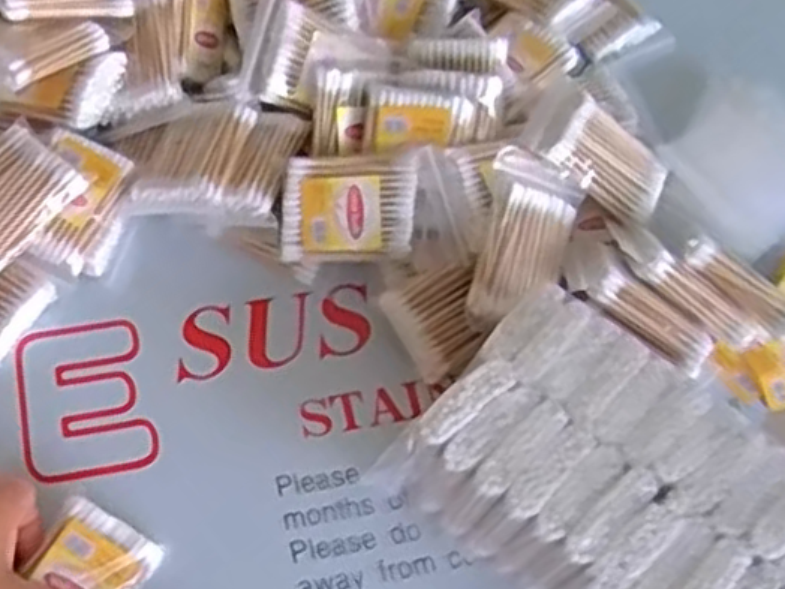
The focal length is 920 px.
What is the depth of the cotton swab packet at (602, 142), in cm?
52.7
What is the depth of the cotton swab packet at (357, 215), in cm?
52.8
